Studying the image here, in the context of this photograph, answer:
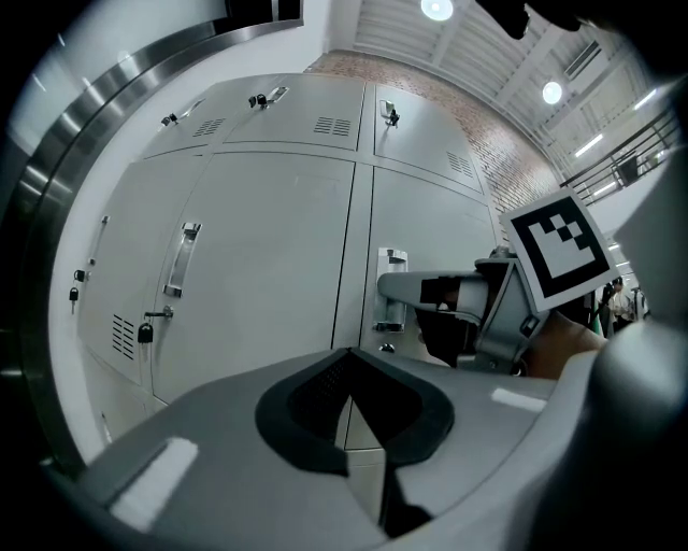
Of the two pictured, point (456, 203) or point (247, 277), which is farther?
point (456, 203)

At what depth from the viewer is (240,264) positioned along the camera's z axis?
0.582 ft

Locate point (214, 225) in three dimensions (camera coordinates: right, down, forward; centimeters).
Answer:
(-17.8, -6.6, 18.1)

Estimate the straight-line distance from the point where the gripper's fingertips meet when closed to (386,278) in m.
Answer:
0.072

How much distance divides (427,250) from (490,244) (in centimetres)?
15.9

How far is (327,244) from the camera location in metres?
0.198

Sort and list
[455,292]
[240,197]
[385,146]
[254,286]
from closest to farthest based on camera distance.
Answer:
[455,292]
[254,286]
[240,197]
[385,146]

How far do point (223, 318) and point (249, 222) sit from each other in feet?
0.409

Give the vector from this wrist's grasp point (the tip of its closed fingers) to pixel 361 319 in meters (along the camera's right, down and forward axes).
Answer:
(0.011, -0.001, 0.075)

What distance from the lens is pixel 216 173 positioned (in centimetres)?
19.8

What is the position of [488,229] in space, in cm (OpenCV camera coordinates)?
(27.9, -8.6, 25.0)

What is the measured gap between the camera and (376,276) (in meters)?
0.198

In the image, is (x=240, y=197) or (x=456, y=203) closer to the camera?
(x=240, y=197)

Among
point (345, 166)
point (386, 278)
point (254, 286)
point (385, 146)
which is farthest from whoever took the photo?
point (385, 146)

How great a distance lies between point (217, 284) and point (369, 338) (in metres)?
0.194

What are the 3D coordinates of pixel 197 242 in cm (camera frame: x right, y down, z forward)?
(-20.0, -4.2, 17.3)

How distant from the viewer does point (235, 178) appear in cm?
20.1

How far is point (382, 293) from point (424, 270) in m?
0.093

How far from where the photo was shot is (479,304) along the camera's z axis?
9.2 cm

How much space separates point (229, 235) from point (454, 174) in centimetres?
41.6

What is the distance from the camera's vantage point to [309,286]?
184mm

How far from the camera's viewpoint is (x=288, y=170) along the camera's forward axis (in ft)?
0.705

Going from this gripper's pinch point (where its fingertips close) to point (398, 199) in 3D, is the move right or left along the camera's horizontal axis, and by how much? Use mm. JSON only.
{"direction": "right", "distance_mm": 73}

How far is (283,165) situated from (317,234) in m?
0.135

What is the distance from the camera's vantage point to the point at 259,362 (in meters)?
0.158

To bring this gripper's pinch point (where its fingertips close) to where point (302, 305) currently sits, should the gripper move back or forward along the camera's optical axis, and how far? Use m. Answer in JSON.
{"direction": "forward", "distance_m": 0.069}

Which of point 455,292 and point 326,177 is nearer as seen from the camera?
point 455,292
